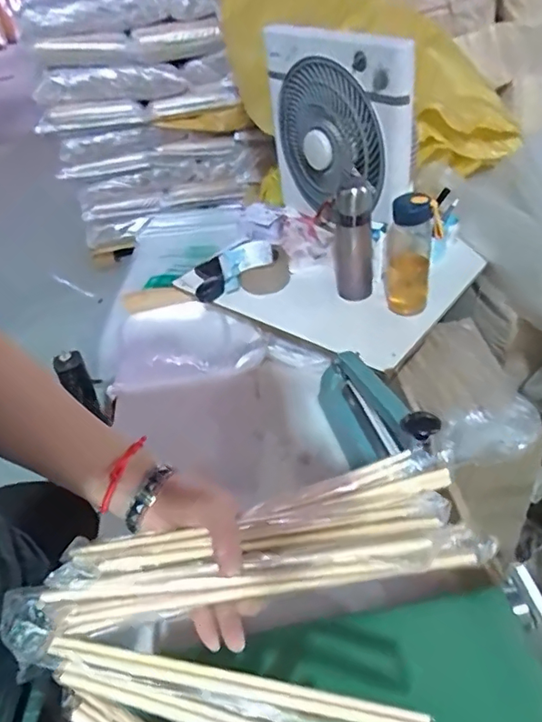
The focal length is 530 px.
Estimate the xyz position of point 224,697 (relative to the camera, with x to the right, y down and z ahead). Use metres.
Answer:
(-0.029, 0.207, 0.325)

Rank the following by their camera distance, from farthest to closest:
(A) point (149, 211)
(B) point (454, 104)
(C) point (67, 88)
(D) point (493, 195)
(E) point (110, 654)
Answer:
(A) point (149, 211) → (C) point (67, 88) → (B) point (454, 104) → (D) point (493, 195) → (E) point (110, 654)

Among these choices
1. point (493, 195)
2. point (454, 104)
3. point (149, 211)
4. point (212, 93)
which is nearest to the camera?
point (493, 195)

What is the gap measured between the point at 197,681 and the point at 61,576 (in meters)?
0.110

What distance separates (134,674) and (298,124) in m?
1.076

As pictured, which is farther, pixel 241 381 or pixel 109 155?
pixel 109 155

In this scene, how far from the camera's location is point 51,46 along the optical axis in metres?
1.835

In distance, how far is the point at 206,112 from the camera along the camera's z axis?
212.5cm

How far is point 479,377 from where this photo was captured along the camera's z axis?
932 mm

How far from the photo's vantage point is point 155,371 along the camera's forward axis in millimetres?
1106

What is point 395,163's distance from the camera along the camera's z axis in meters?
0.997

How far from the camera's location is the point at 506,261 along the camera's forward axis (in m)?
1.082

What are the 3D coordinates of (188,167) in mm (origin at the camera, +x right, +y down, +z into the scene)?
(-349, -819, 2239)

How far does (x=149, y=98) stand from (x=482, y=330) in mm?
1505

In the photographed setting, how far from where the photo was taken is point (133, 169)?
7.291 feet

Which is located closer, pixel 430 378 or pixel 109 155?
pixel 430 378

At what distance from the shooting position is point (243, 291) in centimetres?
113.6

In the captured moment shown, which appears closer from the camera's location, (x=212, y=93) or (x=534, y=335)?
(x=534, y=335)

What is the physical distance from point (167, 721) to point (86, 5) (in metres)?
2.047

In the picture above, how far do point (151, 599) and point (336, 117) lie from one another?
38.17 inches

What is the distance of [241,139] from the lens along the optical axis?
2.230m

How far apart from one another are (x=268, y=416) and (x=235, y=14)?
3.845ft

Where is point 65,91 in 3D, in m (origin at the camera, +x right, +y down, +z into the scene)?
(-0.729, -0.959, 1.879)
